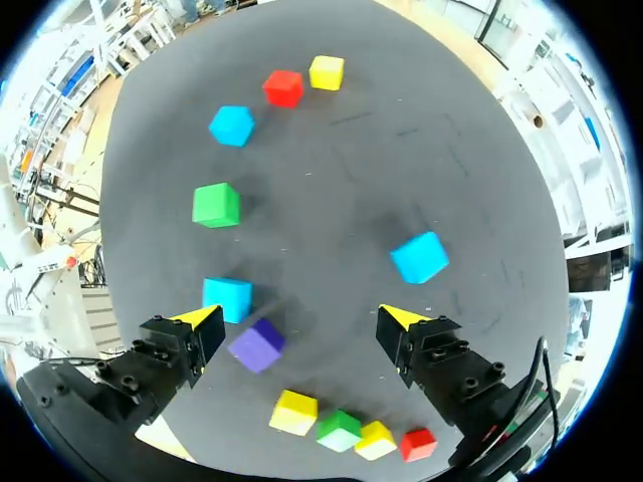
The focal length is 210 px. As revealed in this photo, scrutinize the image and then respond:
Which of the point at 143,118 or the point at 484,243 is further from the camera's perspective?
the point at 143,118

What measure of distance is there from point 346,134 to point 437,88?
0.169 metres

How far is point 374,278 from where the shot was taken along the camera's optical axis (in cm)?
16.6

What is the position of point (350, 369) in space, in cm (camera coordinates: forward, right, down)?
(15.4, 3.6, 11.6)

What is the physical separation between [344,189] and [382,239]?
0.054 m

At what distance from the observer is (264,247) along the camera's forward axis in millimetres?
177

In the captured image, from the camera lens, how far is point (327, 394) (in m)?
0.150

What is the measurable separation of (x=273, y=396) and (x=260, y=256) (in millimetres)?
134

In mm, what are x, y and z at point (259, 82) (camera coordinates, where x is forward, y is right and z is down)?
(212, -61, -190)

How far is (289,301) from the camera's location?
16.8 cm

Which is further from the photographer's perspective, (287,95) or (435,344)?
(287,95)

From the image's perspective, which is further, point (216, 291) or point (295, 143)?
point (295, 143)

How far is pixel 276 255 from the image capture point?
0.175m

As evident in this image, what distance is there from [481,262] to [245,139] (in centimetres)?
27.0

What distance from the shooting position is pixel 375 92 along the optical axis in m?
0.199

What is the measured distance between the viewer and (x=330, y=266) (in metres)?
0.170

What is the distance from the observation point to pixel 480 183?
172mm

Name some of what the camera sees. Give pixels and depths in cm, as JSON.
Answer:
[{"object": "purple cube", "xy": [257, 345], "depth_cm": 13.4}]
